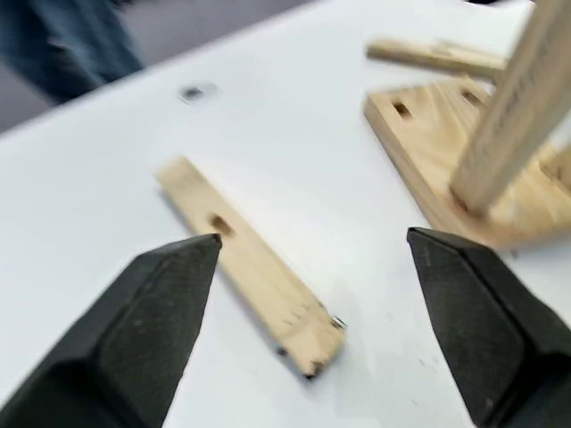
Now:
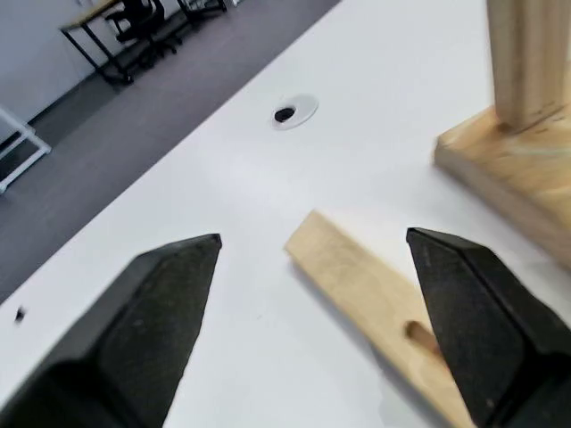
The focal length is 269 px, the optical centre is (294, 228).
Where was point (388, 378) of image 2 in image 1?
hidden
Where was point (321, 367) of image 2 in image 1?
hidden
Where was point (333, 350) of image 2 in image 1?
hidden
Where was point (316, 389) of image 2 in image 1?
hidden
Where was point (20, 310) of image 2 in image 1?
out of view
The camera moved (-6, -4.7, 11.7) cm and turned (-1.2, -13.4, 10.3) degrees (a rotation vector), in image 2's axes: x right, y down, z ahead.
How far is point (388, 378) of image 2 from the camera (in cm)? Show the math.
Same point in image 1: hidden, so can't triangulate
Depth by eye ≈ 14.7 cm
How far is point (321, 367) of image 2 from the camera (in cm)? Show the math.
Same point in image 1: hidden, so can't triangulate
Depth by eye ≈ 16.3 cm
